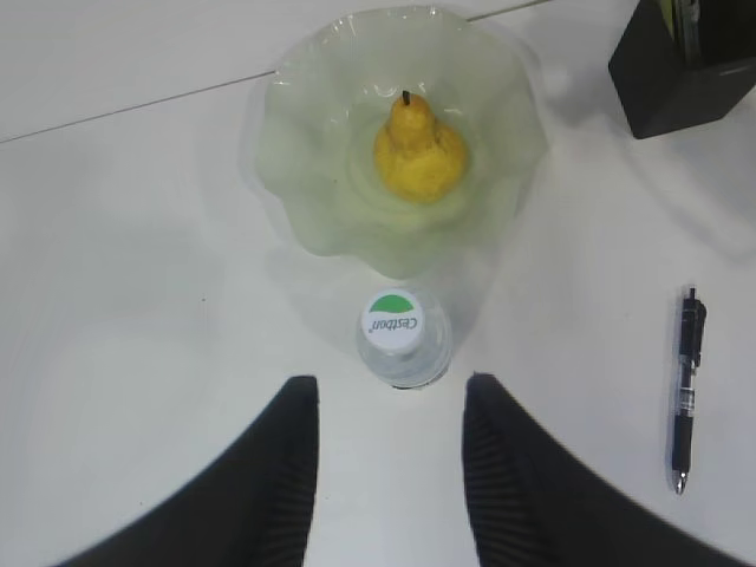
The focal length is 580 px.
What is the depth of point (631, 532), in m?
0.068
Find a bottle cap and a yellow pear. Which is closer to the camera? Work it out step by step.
Bottle cap: at (392, 321), depth ≈ 28.3 cm
Yellow pear: at (418, 152), depth ≈ 42.1 cm
Comparison: 28.3 < 42.1
Closer: bottle cap
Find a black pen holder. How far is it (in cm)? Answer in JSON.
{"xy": [667, 95], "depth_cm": 41.0}
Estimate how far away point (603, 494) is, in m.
0.077
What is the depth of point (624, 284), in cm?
45.0
